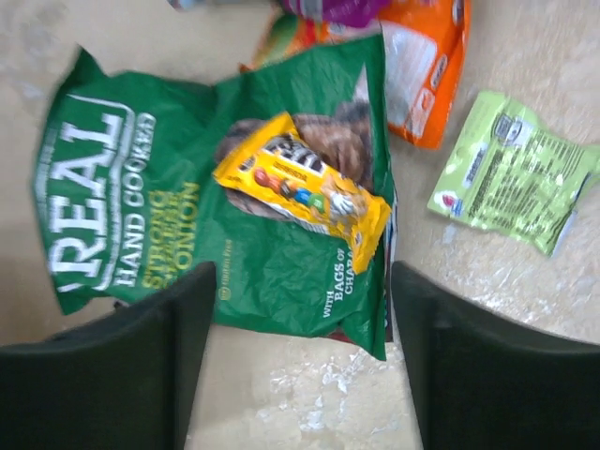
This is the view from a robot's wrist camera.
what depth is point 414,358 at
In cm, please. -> 11.8 cm
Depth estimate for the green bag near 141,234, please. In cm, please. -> 24.8 cm
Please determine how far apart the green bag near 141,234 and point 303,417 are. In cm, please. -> 20.2 cm
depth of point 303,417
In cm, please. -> 31.3 cm
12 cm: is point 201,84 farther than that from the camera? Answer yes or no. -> yes
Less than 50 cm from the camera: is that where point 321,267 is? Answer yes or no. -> yes
